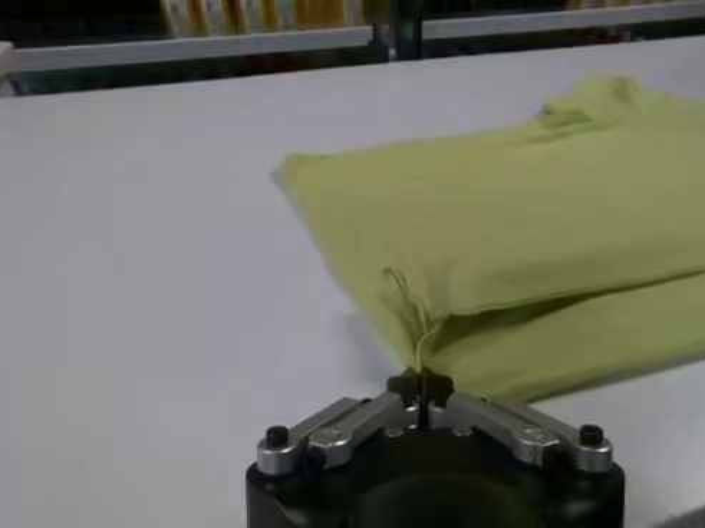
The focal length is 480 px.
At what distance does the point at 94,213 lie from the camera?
0.351 m

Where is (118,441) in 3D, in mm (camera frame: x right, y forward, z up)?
(-104, 217, -79)

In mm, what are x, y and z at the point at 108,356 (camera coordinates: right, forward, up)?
(-126, 253, -48)

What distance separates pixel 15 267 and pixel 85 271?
0.046 meters

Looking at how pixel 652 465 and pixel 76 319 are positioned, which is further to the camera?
pixel 76 319

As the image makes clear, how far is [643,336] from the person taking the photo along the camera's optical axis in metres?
0.258

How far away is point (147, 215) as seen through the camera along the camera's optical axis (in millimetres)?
346

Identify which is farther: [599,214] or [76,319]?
[599,214]

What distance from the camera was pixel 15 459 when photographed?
0.213 meters

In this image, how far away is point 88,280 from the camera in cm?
29.8

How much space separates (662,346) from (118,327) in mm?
304

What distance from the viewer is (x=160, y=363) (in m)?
0.248

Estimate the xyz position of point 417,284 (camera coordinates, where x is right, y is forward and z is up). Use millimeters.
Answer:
(39, 278, -12)

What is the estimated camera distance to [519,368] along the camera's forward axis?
0.824 feet

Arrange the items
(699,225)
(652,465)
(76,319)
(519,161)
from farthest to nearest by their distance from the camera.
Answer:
(519,161) → (699,225) → (76,319) → (652,465)

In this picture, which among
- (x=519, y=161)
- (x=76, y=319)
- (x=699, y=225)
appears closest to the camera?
(x=76, y=319)

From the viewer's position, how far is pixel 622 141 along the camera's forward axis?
407 millimetres

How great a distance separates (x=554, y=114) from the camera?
0.456 m

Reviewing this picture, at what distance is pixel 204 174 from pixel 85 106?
0.654 feet

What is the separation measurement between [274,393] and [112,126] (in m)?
0.346

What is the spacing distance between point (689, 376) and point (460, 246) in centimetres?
15.0

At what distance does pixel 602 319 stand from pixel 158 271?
0.266 m

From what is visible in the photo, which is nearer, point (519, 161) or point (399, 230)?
point (399, 230)
